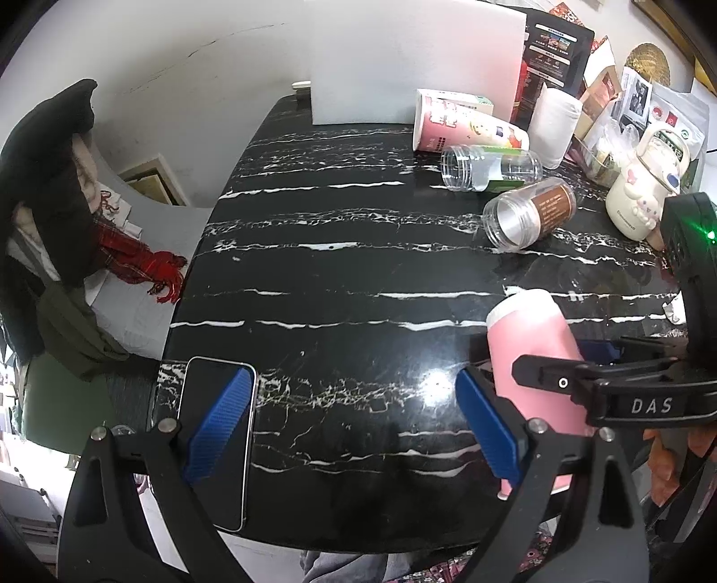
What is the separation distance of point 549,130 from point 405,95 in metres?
0.242

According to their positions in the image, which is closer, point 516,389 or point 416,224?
point 516,389

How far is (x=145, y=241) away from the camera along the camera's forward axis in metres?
0.645

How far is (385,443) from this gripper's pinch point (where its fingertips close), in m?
0.095

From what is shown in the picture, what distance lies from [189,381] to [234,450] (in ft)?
0.238

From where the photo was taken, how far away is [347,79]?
0.354m

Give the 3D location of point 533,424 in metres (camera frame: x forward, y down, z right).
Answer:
(0.064, 0.043, 0.056)

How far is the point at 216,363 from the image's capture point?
0.679ft

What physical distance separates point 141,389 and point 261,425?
2.956ft

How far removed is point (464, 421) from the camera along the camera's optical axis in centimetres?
18.0

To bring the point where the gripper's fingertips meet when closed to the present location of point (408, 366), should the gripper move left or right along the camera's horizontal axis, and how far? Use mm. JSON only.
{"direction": "right", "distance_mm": 43}

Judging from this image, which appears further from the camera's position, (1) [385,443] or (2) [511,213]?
(2) [511,213]

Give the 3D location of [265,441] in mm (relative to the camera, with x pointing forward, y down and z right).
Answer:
(180, 119, -68)

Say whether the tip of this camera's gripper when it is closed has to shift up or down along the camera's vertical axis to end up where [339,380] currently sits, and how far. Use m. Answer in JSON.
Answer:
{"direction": "down", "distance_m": 0.037}

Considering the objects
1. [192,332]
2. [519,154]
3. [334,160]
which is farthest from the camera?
[334,160]

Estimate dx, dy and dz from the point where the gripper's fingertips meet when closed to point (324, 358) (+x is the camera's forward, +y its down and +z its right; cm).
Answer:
(8.3, 2.3, -2.3)

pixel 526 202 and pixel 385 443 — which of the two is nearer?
pixel 385 443

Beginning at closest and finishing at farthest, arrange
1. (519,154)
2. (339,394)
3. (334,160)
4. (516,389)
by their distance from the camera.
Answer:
(516,389)
(339,394)
(519,154)
(334,160)

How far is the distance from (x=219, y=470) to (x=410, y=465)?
147 mm

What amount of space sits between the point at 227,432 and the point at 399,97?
478 mm

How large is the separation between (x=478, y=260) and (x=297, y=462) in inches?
9.58

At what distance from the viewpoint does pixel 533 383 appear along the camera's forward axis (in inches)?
5.02

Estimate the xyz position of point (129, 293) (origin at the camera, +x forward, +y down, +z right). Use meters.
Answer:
(0.563, 0.019, -0.609)

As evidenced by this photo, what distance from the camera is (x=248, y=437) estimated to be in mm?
177

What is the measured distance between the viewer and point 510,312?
6.53 inches

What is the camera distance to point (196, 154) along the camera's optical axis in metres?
0.663

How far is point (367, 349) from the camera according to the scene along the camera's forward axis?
0.216 metres
